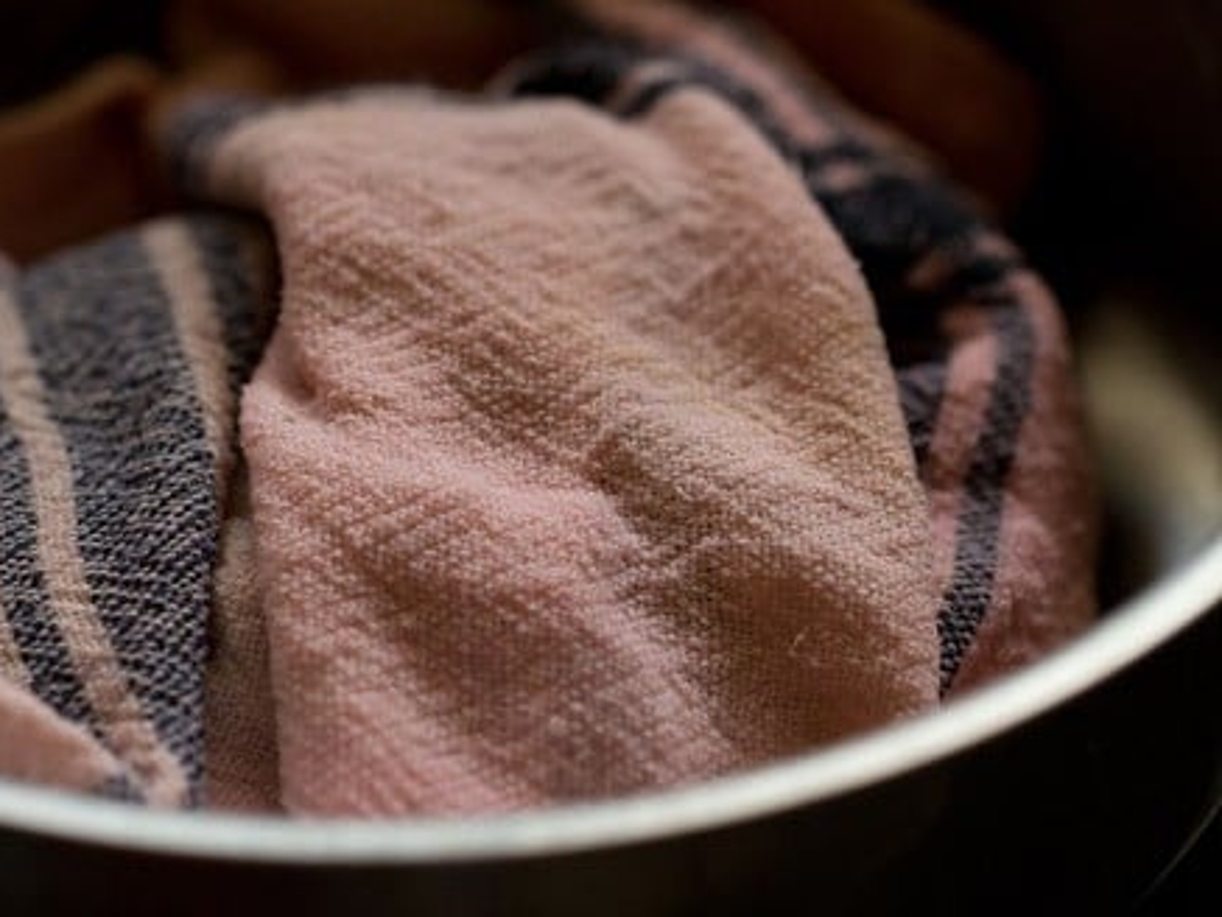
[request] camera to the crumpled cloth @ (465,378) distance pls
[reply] About 46.6 cm
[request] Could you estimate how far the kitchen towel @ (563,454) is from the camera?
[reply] About 46.0 cm
